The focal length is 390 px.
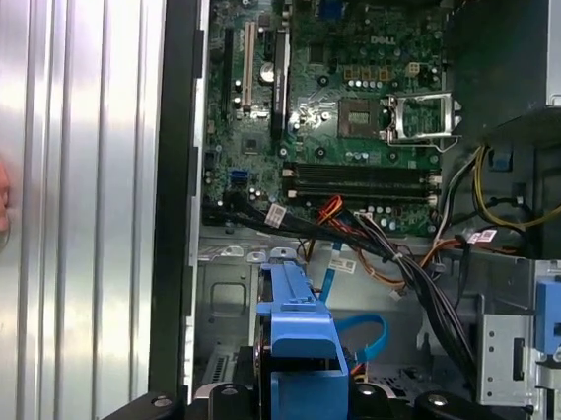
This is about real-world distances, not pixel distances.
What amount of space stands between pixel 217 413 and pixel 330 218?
261 mm

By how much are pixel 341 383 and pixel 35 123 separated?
436 mm

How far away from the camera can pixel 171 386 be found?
23.9 centimetres

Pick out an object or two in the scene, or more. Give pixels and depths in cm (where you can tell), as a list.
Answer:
- loose blue flat cable [383,339]
- blue carrier [300,320]: 11.6 cm

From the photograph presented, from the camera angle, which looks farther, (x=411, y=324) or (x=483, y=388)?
(x=411, y=324)

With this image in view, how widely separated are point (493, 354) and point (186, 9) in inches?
11.89

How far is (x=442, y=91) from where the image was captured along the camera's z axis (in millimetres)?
393

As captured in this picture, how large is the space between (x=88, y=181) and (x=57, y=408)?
0.25 m

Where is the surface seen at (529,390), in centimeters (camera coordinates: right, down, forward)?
(16.8, 12.2, 26.5)

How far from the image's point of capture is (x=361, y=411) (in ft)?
0.34

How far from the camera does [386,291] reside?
422 mm

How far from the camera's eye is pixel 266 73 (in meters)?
0.40

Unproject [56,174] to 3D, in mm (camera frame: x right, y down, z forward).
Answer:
(-241, -39, 411)

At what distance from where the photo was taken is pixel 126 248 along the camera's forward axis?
41.3cm

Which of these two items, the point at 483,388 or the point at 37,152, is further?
the point at 37,152

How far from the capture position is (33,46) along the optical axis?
413 millimetres

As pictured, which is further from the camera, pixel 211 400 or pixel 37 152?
pixel 37 152

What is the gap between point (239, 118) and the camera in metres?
0.40
